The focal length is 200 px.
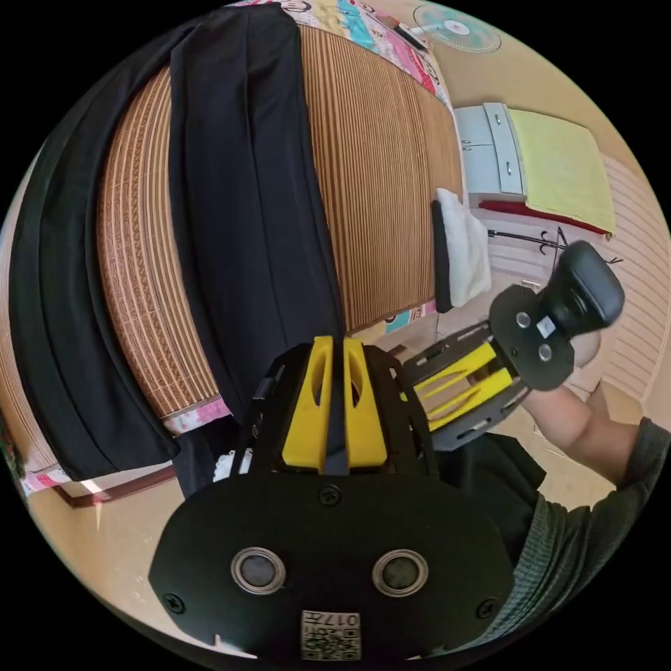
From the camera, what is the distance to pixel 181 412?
255mm

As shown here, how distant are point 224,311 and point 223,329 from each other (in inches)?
1.07

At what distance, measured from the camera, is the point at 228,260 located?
23.3 centimetres

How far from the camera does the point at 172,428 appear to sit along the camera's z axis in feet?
0.819

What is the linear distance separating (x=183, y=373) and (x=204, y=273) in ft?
0.513

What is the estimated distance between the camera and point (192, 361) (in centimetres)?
25.3

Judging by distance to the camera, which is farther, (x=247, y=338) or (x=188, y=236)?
(x=247, y=338)

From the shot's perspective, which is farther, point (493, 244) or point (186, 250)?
point (493, 244)

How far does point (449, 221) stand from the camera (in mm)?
494

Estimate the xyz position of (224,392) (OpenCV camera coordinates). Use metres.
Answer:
(-0.185, 0.083, 0.282)

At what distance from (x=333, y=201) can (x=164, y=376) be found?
418 millimetres

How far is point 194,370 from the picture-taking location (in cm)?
25.8

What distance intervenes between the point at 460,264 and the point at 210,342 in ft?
2.343

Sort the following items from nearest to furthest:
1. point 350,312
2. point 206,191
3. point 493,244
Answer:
point 206,191 → point 350,312 → point 493,244

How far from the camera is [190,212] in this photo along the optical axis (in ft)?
0.593

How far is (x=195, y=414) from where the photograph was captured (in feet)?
0.884

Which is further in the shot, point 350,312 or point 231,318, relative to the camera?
point 350,312

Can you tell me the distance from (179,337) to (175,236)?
14.3 centimetres

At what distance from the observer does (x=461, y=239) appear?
0.513 m

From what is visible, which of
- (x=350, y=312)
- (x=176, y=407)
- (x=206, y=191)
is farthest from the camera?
(x=350, y=312)

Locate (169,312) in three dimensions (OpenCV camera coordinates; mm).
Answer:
(-241, -41, 217)

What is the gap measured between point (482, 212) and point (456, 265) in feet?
5.030

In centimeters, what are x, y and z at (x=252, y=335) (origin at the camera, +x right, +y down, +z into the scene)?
(-13.0, -0.8, 28.1)
